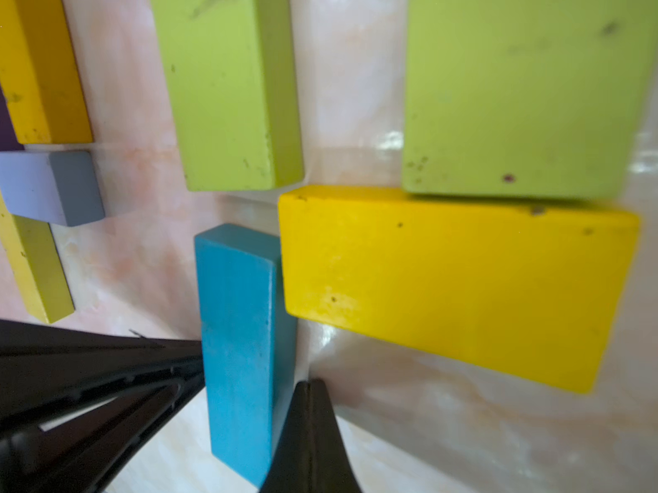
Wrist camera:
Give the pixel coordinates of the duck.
I don't see the duck anywhere in the frame.
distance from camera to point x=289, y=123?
0.068 m.
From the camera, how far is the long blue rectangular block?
Estimated at 0.079 m.
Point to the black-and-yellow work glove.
This photo doesn't show any black-and-yellow work glove.
